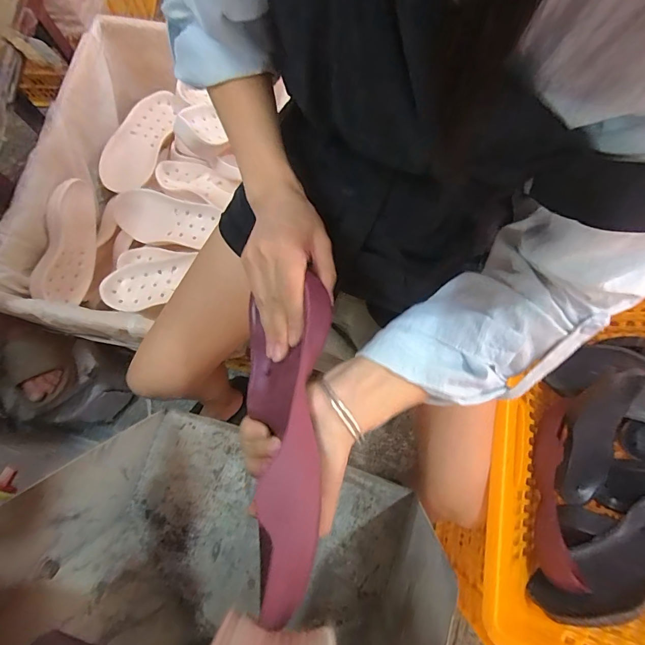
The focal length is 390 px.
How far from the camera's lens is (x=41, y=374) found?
793 millimetres

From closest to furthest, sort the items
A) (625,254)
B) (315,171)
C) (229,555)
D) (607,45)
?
(607,45) → (625,254) → (315,171) → (229,555)

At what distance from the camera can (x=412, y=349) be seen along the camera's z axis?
0.941ft

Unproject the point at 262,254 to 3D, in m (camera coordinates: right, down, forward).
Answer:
(-0.049, -0.055, 0.315)

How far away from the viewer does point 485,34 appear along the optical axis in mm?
162

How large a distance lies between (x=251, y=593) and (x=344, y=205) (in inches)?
22.46

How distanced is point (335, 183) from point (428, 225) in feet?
0.347

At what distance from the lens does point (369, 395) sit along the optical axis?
283 millimetres

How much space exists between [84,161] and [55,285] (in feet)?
0.884

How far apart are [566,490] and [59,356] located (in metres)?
1.015

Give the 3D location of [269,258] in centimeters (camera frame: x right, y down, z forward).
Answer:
(-4.3, -5.1, 31.2)

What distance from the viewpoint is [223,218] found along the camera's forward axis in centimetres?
54.4

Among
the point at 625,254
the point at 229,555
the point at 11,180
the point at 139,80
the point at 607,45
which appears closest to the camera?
the point at 607,45

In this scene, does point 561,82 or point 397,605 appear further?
point 397,605

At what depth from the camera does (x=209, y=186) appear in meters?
0.851

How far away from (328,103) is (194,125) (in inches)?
23.06

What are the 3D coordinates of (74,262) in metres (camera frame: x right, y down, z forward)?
(-0.496, -0.120, 0.781)

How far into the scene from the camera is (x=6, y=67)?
28.50 inches

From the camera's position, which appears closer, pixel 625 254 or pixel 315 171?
pixel 625 254

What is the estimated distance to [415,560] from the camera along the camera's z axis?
474mm

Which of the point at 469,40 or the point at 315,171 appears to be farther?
the point at 315,171

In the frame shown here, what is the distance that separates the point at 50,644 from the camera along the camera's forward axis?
239 millimetres

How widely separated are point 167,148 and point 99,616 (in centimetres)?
91.7
